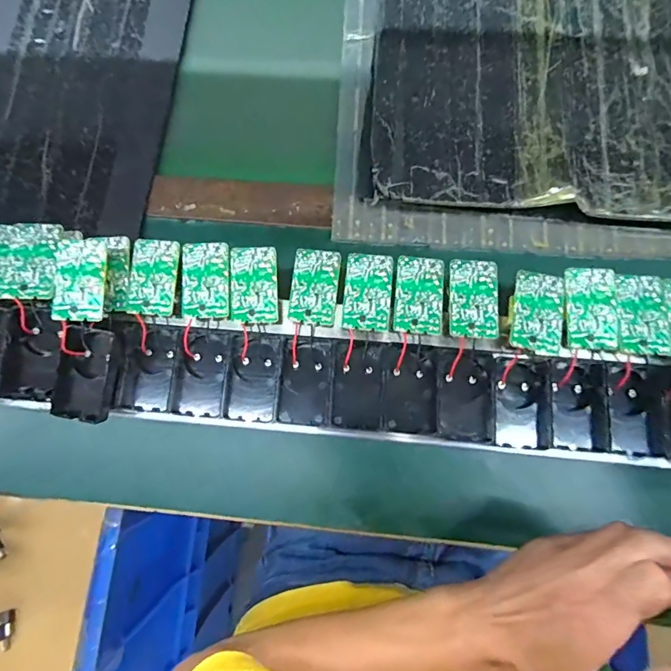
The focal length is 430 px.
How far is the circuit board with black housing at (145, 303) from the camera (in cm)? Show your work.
Edge pixels: (156, 239), (144, 411)
Actual size ≈ 14.4 cm
Size in the image = √((156 - 144)² + (411 - 239)²) = 172 px
Depth = focal length · actual size / size in the image = 430 · 14.4 / 172 = 36.0 cm
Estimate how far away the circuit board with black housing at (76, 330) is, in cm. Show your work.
Edge pixels: (84, 239), (83, 420)
Actual size ≈ 14.5 cm
Size in the image = √((84 - 83)² + (420 - 239)²) = 181 px
Depth = focal length · actual size / size in the image = 430 · 14.5 / 181 = 34.4 cm
